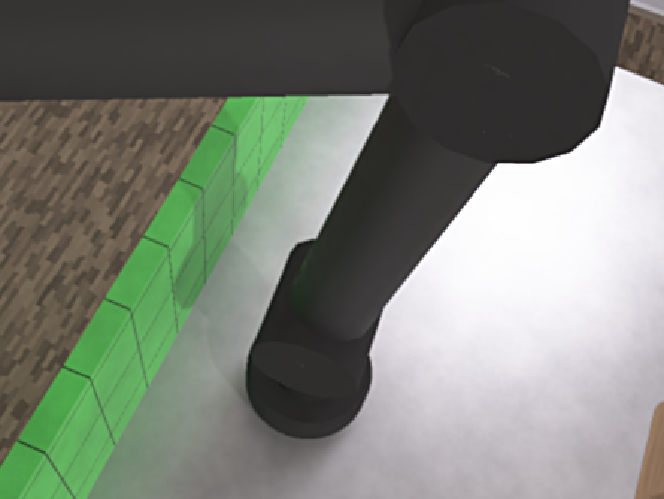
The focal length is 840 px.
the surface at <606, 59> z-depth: 30.3 cm
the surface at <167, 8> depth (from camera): 32.4 cm
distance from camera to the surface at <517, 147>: 34.3 cm
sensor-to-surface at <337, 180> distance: 84.4 cm
